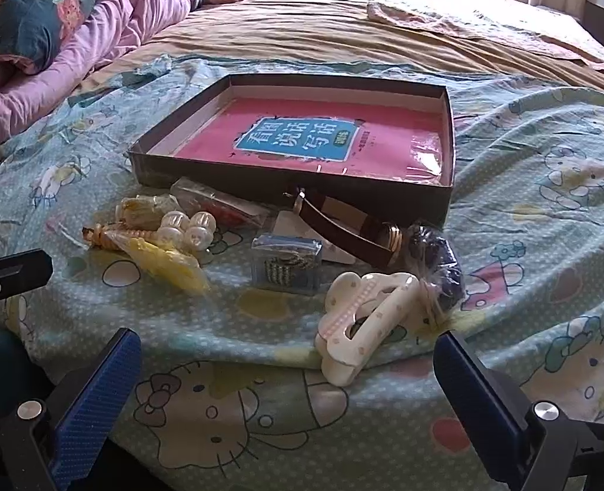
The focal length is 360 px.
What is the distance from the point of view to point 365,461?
0.165 meters

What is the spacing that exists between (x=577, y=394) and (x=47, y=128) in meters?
0.780

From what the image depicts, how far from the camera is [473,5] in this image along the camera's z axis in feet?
3.327

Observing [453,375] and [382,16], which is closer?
[453,375]

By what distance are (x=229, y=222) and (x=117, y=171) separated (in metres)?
0.189

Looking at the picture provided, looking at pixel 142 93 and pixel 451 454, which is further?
pixel 142 93

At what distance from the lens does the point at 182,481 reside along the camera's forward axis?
0.189 m

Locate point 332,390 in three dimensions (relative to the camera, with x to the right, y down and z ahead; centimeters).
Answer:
(1.7, 7.7, 18.3)

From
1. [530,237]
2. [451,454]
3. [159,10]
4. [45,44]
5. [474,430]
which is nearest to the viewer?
[474,430]

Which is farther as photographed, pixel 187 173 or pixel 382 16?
pixel 382 16

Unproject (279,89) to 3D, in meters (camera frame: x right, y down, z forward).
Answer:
(-0.029, -0.213, 0.462)

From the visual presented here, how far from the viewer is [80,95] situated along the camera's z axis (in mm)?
587

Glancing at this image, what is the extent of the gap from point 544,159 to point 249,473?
393 millimetres

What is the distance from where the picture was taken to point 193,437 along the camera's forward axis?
0.629 feet

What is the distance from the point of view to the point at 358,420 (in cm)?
16.8

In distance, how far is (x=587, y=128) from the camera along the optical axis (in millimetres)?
362

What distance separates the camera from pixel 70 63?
2.056 feet

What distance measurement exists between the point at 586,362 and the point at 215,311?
0.251m

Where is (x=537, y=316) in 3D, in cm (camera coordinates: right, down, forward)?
(15.1, 4.6, 19.3)

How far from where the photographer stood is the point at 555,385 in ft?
0.545

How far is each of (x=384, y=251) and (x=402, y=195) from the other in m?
0.052

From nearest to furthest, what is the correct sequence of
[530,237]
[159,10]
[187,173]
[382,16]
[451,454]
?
[451,454] < [530,237] < [187,173] < [382,16] < [159,10]

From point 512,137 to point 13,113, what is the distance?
78.8cm
